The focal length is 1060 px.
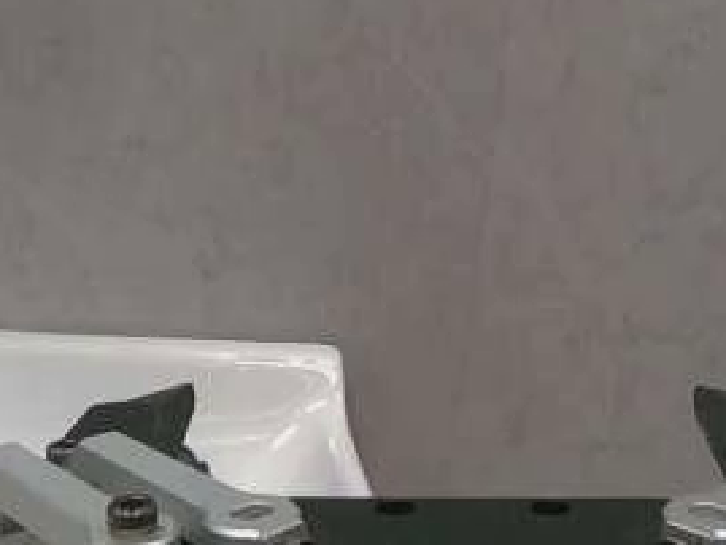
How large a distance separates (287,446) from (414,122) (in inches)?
7.66

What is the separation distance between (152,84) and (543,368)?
294mm

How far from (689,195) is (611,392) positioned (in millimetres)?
135

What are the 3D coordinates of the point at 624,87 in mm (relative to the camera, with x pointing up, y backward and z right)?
(112, -623, 158)

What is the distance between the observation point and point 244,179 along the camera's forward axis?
596mm

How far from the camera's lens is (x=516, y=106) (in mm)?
614

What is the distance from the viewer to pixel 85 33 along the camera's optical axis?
1.832 feet

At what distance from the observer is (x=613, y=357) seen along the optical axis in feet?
2.206

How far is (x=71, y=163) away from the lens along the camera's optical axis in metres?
0.577

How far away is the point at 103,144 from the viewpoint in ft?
1.893

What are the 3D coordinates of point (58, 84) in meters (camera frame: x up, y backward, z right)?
(0.101, -0.563, -0.164)

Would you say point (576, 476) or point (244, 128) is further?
point (576, 476)

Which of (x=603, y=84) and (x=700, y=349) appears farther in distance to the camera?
(x=700, y=349)

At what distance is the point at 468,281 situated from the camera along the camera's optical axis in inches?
25.16

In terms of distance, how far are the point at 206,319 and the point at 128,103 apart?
0.132 m

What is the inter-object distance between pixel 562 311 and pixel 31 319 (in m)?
0.314

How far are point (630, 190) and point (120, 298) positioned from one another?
310mm

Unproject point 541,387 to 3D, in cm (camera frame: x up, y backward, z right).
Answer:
(-7.1, -66.8, 11.2)

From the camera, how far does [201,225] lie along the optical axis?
60.0 centimetres

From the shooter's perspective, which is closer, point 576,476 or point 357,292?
point 357,292

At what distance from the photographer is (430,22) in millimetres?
590
